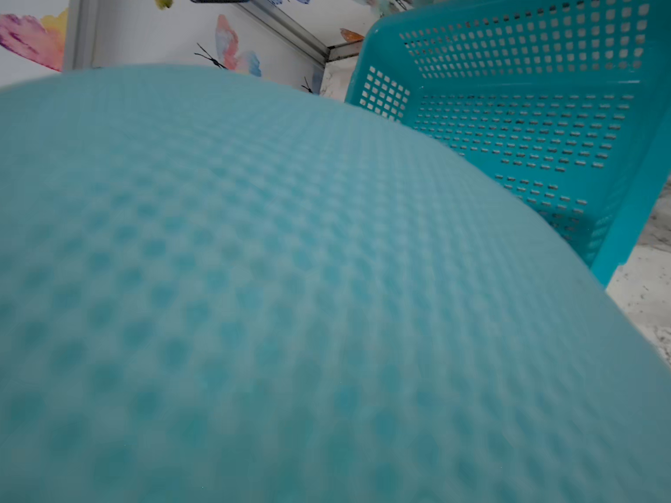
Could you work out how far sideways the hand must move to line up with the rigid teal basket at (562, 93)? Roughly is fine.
232 millimetres to the right
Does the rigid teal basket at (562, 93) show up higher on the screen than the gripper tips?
yes
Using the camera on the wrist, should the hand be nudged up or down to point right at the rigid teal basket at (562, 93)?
up
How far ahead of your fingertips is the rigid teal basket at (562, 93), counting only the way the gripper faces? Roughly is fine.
307 millimetres
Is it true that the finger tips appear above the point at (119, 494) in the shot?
yes
